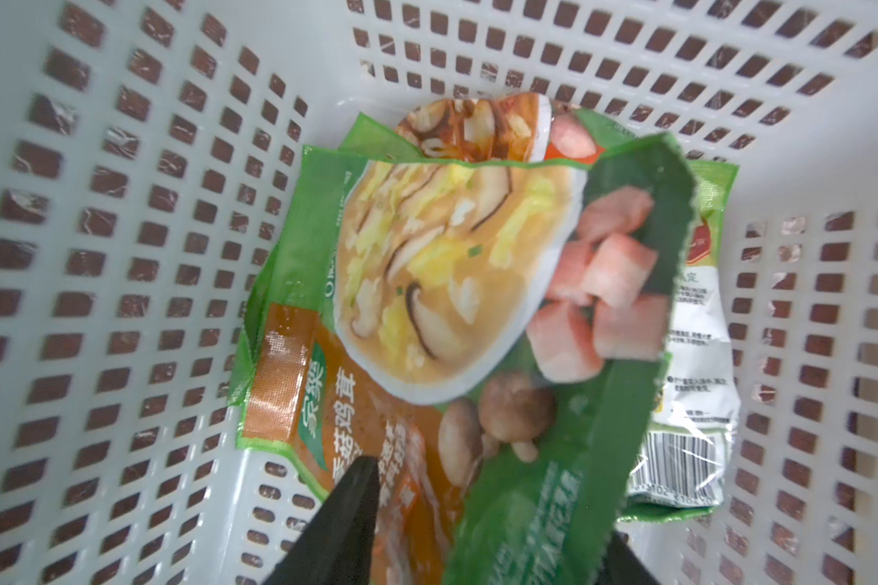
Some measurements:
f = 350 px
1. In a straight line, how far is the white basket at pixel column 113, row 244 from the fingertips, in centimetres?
10.3 cm away.
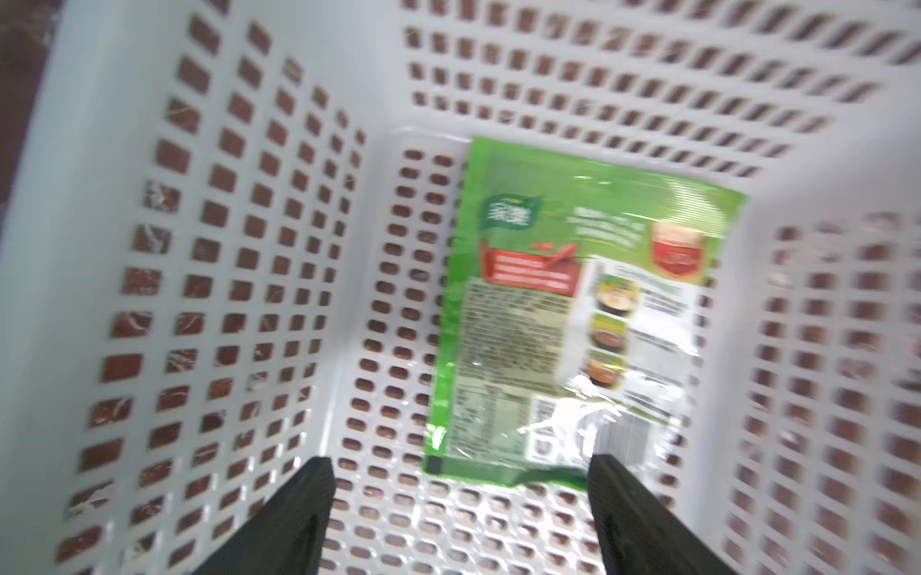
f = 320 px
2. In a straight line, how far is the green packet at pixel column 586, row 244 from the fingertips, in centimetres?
10.8 cm away.
